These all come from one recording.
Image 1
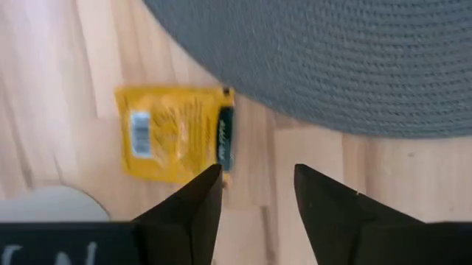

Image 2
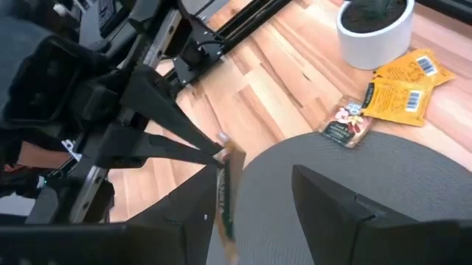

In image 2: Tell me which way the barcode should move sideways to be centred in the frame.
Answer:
left
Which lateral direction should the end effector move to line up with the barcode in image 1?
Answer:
left
